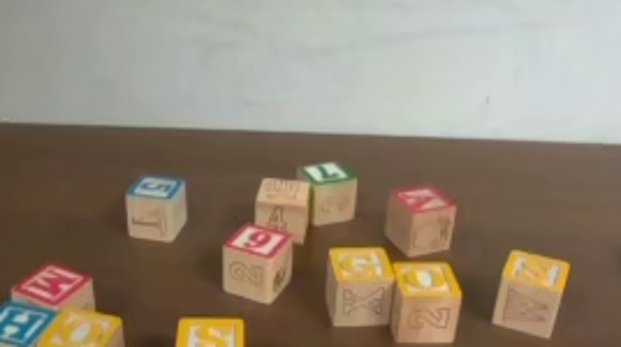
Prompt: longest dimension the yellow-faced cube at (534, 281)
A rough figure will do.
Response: Looks like 41 mm.

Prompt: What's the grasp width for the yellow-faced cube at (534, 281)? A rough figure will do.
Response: 29 mm

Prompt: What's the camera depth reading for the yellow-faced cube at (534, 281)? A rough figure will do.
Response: 385 mm or so.

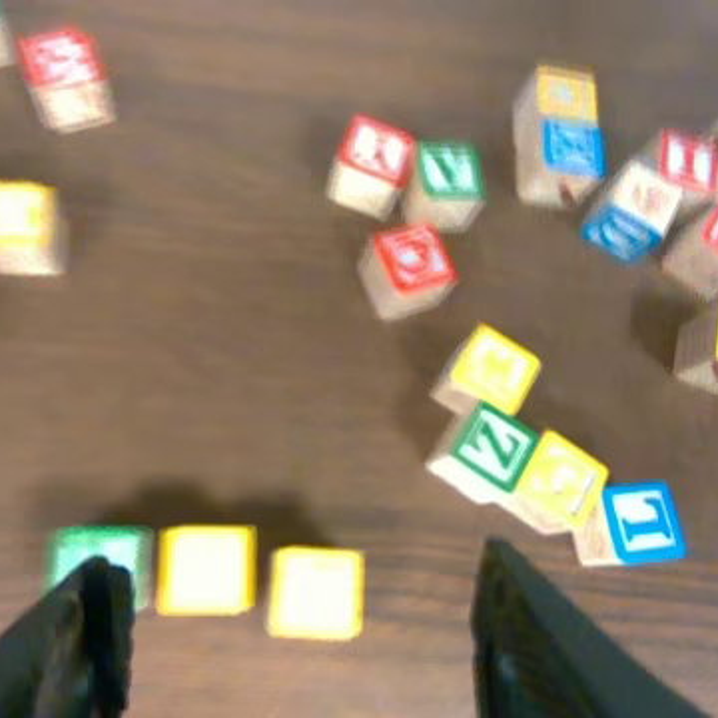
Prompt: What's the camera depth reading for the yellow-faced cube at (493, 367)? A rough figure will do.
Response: 281 mm or so.

